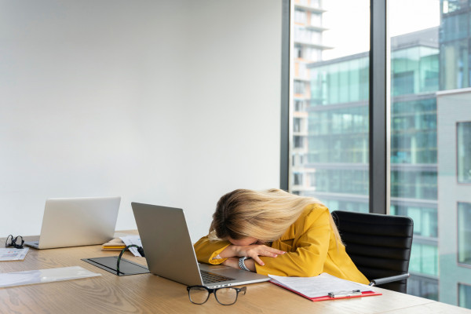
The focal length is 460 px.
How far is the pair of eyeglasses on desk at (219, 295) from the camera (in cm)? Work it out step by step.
Edge pixels: (187, 291), (246, 292)
Actual size ≈ 18.2 cm
Size in pixels = √((246 - 187)² + (292 - 291)²) = 59 px
Depth = focal length × actual size / size in pixels = 460 × 18.2 / 59 = 141.9 cm
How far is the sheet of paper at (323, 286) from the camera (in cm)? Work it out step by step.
Edge pixels: (268, 276), (379, 293)
Actual size ≈ 38.3 cm
Size in pixels = √((379 - 268)² + (293 - 276)²) = 112 px
Depth = focal length × actual size / size in pixels = 460 × 38.3 / 112 = 157.3 cm
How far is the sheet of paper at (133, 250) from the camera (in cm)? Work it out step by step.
Edge pixels: (125, 235), (141, 256)
Actual size ≈ 13.8 cm
Size in pixels = √((141 - 125)² + (256 - 235)²) = 26 px
Depth = focal length × actual size / size in pixels = 460 × 13.8 / 26 = 244.2 cm
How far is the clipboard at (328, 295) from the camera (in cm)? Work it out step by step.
Edge pixels: (271, 282), (382, 293)
Actual size ≈ 34.8 cm
Size in pixels = √((382 - 271)² + (293 - 282)²) = 112 px
Depth = focal length × actual size / size in pixels = 460 × 34.8 / 112 = 142.9 cm
